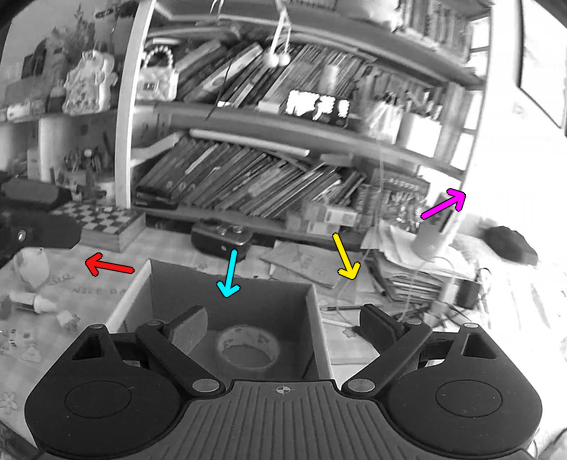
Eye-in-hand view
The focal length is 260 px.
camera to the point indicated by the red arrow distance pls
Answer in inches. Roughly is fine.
Approximately 18 inches
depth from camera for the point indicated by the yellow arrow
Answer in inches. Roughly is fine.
Approximately 24 inches
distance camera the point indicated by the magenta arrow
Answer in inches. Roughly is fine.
Approximately 25 inches
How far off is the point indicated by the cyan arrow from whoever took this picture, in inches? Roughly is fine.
Approximately 14 inches
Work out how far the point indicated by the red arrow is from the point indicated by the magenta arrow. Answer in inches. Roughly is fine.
Approximately 38 inches
